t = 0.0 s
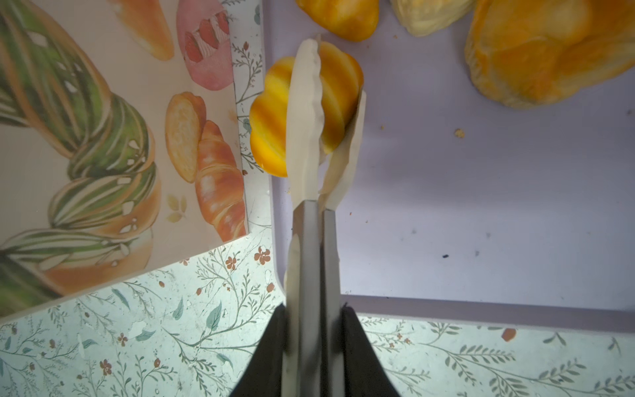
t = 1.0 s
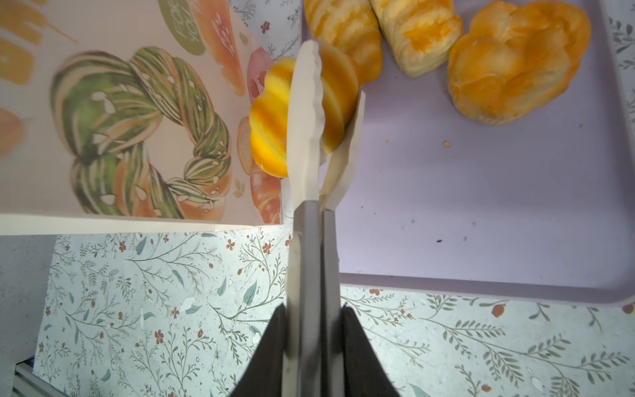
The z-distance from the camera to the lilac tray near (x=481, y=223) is 19.9 cm.
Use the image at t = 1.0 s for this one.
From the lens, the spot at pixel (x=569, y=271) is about 17.4 cm away.
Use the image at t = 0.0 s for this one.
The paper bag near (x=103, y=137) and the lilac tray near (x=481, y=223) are 23.4 cm apart.
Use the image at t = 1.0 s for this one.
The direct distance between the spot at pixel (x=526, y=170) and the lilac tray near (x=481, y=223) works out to 5.5 cm.
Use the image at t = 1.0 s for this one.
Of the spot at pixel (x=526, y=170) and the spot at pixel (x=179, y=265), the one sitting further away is the spot at pixel (x=179, y=265).
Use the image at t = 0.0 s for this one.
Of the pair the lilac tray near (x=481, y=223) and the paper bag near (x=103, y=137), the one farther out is the lilac tray.
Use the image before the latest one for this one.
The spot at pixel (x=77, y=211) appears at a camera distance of 9.1 cm.
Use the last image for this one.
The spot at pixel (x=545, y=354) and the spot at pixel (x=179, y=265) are 41.5 cm apart.
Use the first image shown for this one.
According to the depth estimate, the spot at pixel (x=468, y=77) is 16.4 cm from the camera.
